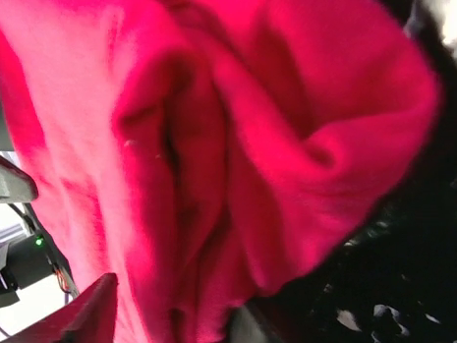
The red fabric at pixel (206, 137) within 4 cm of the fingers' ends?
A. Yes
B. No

B. No

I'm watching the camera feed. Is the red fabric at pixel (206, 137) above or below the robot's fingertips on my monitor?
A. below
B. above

B. above

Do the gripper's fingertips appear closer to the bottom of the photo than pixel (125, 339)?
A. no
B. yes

A. no

